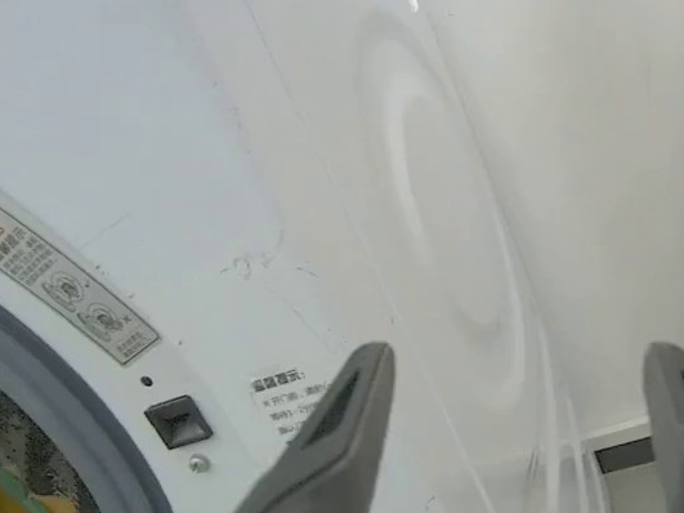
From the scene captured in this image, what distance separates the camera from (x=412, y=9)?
58.4 centimetres

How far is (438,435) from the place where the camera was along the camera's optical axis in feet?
0.92

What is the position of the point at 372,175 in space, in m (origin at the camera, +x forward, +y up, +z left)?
(0.333, 0.041, -0.017)

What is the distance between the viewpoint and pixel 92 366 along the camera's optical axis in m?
0.30

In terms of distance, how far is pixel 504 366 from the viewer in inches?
17.86

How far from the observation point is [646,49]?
630 mm

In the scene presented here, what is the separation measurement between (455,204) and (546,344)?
0.972 feet

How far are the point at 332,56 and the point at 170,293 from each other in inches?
6.08

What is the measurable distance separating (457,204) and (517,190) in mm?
248

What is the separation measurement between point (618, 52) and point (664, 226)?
0.20 metres

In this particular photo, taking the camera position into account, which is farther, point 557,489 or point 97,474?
point 557,489

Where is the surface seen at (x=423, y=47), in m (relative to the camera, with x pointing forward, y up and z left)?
(0.574, 0.182, -0.072)

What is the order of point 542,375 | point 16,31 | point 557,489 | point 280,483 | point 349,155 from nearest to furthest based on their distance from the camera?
point 280,483
point 16,31
point 349,155
point 557,489
point 542,375

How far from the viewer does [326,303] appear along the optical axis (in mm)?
237

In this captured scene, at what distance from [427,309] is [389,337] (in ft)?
0.22

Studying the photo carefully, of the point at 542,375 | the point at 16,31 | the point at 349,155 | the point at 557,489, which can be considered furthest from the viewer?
the point at 542,375

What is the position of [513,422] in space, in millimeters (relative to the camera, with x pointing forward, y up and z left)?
(417, -114, -115)

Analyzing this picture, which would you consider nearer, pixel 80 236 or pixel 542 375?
pixel 80 236

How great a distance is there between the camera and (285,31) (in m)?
0.29

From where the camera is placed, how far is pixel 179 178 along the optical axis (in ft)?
0.77

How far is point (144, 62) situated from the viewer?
22.6 centimetres

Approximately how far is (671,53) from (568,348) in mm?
359

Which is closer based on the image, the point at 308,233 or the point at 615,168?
the point at 308,233
